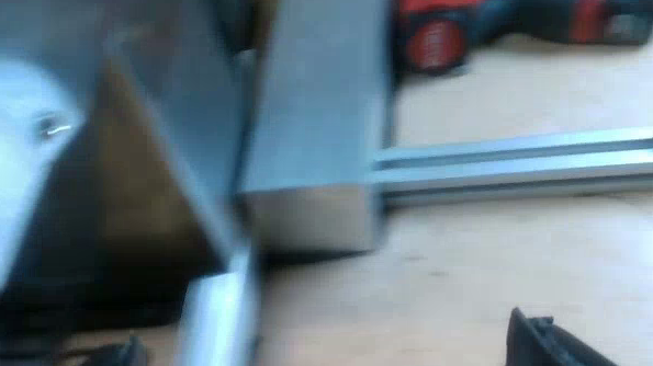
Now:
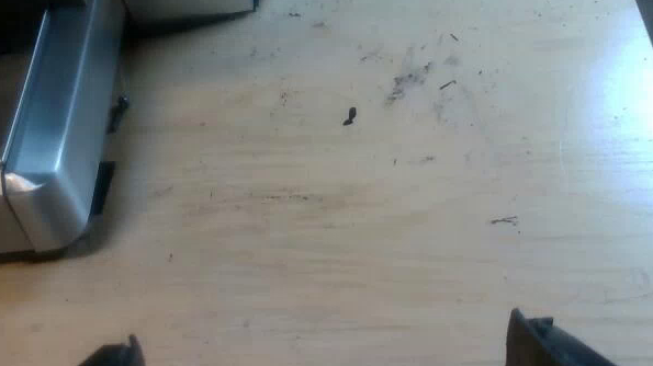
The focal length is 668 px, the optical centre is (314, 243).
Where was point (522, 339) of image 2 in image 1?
on the gripper
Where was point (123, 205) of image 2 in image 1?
out of view
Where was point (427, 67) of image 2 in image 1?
hidden
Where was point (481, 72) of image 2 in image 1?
hidden
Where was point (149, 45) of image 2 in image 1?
[278, 273]
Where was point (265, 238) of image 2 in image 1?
out of view
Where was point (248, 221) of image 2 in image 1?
out of view
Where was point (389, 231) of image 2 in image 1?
out of view
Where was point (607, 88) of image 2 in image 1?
out of view
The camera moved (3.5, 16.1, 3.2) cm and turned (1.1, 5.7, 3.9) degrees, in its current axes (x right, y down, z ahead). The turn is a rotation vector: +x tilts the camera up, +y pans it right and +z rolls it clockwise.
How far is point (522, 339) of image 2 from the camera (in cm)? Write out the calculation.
In image 1: it moves with the camera, so can't triangulate
Depth ≈ 10.6 cm
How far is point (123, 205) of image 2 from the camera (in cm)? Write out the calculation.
In image 1: out of view, so can't triangulate
Depth ≈ 36.4 cm
